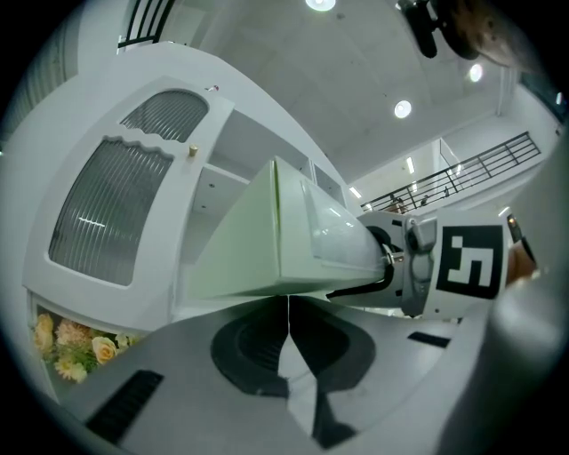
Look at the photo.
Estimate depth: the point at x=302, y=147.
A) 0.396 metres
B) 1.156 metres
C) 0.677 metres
B)
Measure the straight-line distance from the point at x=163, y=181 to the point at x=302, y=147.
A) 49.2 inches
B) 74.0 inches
A)
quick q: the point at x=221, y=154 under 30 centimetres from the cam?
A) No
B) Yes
A)
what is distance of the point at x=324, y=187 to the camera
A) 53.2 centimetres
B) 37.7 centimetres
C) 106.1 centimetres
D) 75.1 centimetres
D)
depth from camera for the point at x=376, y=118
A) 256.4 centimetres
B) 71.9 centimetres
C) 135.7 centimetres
A)
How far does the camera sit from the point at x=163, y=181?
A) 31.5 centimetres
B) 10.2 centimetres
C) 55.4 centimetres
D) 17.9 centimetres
D)
